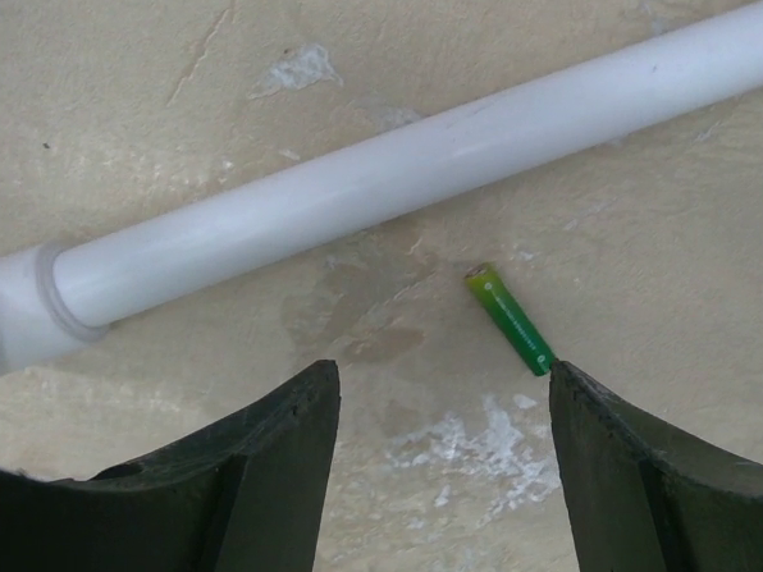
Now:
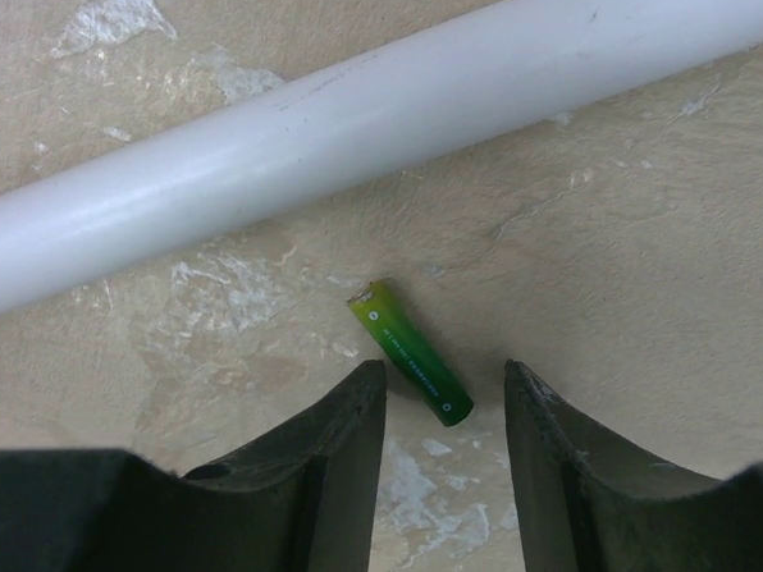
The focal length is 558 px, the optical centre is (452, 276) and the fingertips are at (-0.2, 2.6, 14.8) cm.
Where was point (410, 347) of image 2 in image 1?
[513, 312]
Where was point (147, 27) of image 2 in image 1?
[321, 78]
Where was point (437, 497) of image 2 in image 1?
[524, 445]
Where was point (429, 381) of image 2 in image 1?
[528, 338]
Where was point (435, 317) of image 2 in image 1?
[528, 291]
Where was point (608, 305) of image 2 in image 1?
[653, 279]
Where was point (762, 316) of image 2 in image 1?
[761, 285]
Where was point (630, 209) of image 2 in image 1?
[665, 207]
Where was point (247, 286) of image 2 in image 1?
[382, 271]
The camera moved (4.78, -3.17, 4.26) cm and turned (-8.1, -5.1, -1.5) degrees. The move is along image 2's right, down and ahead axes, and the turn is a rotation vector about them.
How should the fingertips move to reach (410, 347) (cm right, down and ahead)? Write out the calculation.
In image 1: (513, 312)
Lens distortion: small
Without the rotation = (513, 312) rotated by (8.1, 5.1, 1.5) degrees = (564, 235)
Shift in x = 564 − 410 = 154 px
Pixels from centre = 564 − 452 = 112 px
Depth = (focal length × move right − pixels from centre × move ahead) / shift = (558 × 4.78 − 112 × 4.26) / 154 = (2667.24 − 477.12) / 154 = 2190.12 / 154 = 14.2 cm
Right of the camera = (x − centre x) × depth / focal length = (410 − 452) × 14.2 / 558 = -1.1 cm
Down from the camera = (y − centre y) × depth / focal length = (347 − 276) × 14.2 / 558 = 1.8 cm
From the fingertips = (right, down, depth) − fingertips = (-1.1, 1.8, 14.2) − (-0.2, 2.6, 14.8) = (-0.9, -0.8, -0.6) cm
Would closing now pinch that exact spot? maybe
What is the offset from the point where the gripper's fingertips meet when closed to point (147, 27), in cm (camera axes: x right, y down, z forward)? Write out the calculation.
In image 1: (321, 78)
Lens distortion: small
Without the rotation = (321, 78) rotated by (8.1, 5.1, 1.5) degrees = (372, -15)
Shift in x = 372 − 147 = 225 px
Pixels from centre = 372 − 452 = -80 px
Depth = (focal length × move right − pixels from centre × move ahead) / shift = (558 × 4.78 − (-80) × 4.26) / 225 = (2667.24 − (-340.8)) / 225 = 3008.04 / 225 = 13.4 cm
Right of the camera = (x − centre x) × depth / focal length = (147 − 452) × 13.4 / 558 = -7.3 cm
Down from the camera = (y − centre y) × depth / focal length = (27 − 276) × 13.4 / 558 = -6.0 cm
From the fingertips = (right, down, depth) − fingertips = (-7.3, -6.0, 13.4) − (-0.2, 2.6, 14.8) = (-7.1, -8.6, -1.4) cm
Would closing now pinch that exact spot? no
